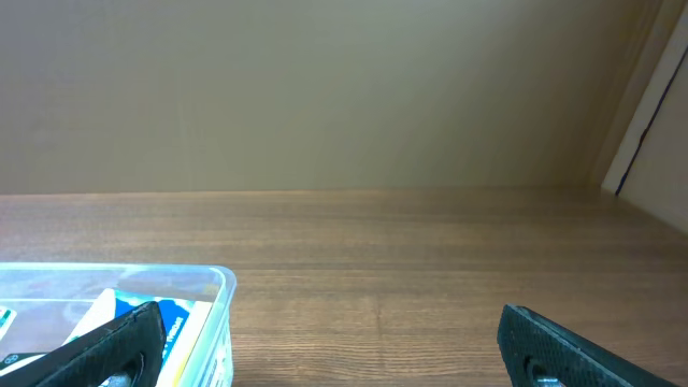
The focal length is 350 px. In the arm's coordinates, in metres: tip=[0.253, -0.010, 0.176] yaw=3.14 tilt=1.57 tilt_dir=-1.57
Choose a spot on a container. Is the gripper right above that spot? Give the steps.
Container: pixel (48, 290)
Going straight down, the gripper lands: below the image
Offset right in the image ≈ -0.227 m
Offset up in the image ≈ 0.139 m
Image right, in the arm's axes = (cos(yaw), sin(yaw)) = (cos(3.14), sin(3.14)) = (-1.000, 0.002)
Image up, in the arm's axes = (-sin(yaw), cos(yaw)) = (-0.002, -1.000)
Move = offset right × image right + offset up × image up = -0.227 × (-1.000, 0.002) + 0.139 × (-0.002, -1.000) = (0.227, -0.139) m
New position = tip + move = (0.253, -0.010) + (0.227, -0.139) = (0.480, -0.149) m
Length of the move = √(0.227² + (-0.139)²) = 0.266 m
Lined up (within 0.02 m)? 0.266 ≥ 0.02, so no
